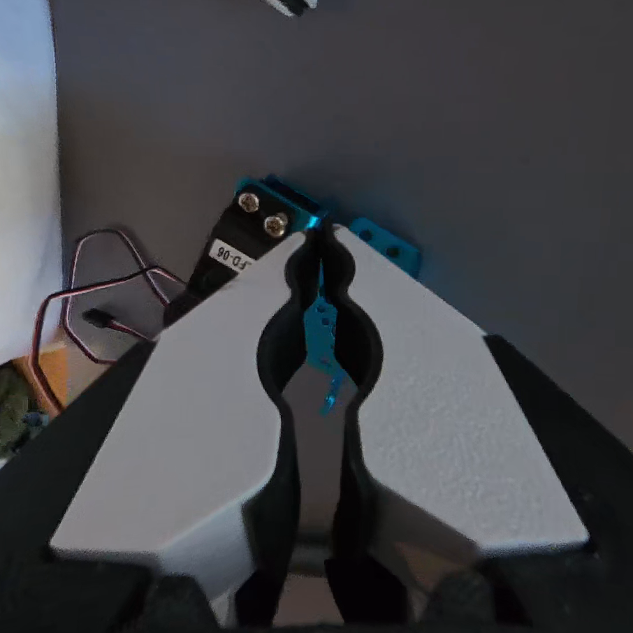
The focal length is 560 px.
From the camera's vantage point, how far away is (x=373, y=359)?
94 millimetres

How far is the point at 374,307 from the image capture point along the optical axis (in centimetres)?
10.3

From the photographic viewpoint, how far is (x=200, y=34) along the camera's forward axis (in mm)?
188

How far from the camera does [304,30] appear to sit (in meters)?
0.168

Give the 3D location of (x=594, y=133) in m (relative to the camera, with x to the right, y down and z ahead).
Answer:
(0.070, -0.047, 0.137)

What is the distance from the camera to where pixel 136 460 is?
0.077 m

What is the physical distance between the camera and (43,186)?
9.84 inches

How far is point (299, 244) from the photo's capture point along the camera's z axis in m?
0.123

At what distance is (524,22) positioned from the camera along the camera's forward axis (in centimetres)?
13.6

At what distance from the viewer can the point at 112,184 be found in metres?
0.240
